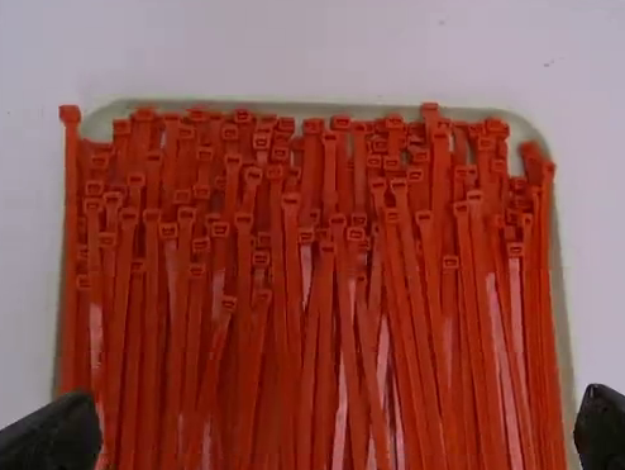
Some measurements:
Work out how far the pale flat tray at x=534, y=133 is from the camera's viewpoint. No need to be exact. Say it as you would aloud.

Two hundred seventy-seven millimetres

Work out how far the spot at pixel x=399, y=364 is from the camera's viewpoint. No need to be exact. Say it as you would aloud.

Two hundred forty-four millimetres

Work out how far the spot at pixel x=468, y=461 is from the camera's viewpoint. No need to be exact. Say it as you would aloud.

Two hundred forty-one millimetres

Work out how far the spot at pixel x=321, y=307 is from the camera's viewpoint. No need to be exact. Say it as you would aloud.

Two hundred forty-seven millimetres

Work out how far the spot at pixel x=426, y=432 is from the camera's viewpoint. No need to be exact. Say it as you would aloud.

Two hundred forty millimetres

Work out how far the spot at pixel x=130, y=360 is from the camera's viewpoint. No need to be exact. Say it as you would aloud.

Two hundred forty millimetres

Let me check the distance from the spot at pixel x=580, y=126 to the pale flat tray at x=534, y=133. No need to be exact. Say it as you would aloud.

Forty millimetres

